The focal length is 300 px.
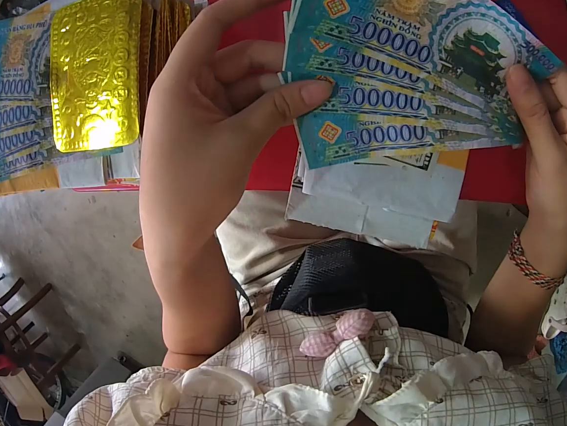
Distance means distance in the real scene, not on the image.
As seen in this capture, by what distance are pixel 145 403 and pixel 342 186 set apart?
20.7 centimetres

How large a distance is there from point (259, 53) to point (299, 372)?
0.207 m

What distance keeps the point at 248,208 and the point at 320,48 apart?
0.945ft

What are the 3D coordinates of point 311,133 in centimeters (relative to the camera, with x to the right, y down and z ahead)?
(1.6, -4.6, 17.0)

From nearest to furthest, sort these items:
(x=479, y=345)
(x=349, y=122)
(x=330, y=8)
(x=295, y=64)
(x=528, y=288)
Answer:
(x=330, y=8), (x=295, y=64), (x=349, y=122), (x=528, y=288), (x=479, y=345)

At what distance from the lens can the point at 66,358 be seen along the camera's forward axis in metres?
1.260

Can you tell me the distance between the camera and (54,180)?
6.22 inches

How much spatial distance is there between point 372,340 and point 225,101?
19.5 cm

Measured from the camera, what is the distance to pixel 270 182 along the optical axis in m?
0.245

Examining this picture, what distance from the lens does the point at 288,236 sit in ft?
1.313

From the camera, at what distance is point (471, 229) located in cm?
37.7

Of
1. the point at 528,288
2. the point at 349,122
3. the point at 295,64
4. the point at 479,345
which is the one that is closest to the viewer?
the point at 295,64

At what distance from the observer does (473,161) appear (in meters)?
0.199

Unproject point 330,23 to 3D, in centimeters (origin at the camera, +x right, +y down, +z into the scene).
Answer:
(2.2, -9.4, 12.7)

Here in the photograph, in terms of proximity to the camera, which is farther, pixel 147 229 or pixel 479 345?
pixel 479 345

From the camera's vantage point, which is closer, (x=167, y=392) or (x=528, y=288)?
(x=167, y=392)

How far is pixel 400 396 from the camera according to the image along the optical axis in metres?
0.145

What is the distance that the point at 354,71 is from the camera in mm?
145

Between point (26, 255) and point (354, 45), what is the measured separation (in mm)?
1839

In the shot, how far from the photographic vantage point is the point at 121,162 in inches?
6.14

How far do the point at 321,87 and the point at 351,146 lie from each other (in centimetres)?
4.1

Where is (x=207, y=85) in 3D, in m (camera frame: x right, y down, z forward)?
(-0.037, -0.062, 0.134)
